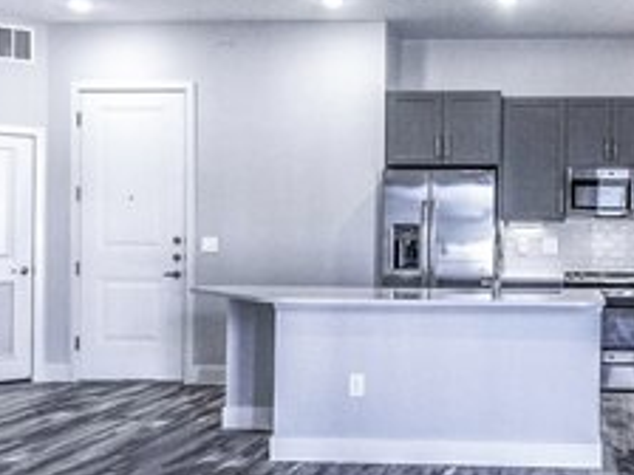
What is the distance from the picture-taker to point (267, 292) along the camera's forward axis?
16.3 feet

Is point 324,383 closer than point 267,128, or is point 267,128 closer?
point 324,383

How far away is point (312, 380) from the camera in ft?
15.1

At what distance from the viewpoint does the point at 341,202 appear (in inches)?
266

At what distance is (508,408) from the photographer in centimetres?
430

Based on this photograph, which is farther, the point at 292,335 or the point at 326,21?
the point at 326,21

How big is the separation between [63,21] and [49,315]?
2.36 m

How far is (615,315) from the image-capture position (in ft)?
20.0

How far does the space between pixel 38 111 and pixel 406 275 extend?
3.29 metres

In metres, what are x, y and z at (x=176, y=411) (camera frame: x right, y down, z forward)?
(-0.89, 1.17, 5.99)

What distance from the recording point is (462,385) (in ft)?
14.3

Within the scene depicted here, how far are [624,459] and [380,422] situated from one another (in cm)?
133

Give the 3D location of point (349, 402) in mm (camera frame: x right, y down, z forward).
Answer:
(193, 884, 4544)

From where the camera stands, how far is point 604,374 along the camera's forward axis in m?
6.14

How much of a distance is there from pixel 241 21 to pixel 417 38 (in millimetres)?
1430

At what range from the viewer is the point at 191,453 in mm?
4846

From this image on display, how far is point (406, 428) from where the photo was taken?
445 centimetres

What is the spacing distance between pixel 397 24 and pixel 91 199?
284 centimetres

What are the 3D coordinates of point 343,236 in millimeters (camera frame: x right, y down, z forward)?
(241, -13, 6730)

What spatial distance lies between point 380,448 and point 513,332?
3.09 feet

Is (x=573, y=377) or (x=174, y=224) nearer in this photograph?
(x=573, y=377)
